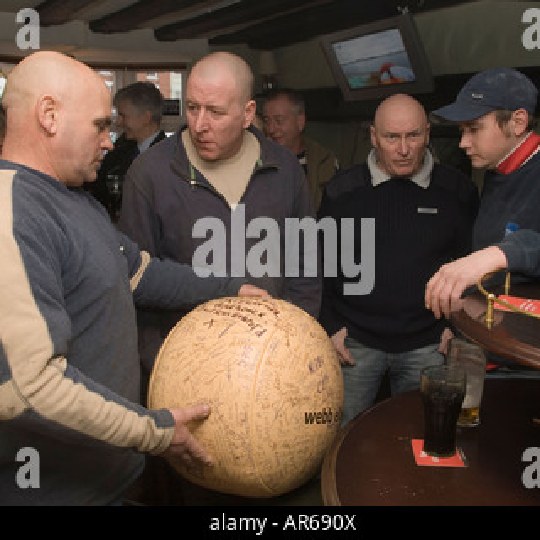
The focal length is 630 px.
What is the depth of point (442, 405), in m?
1.44
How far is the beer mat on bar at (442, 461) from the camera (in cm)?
142.2
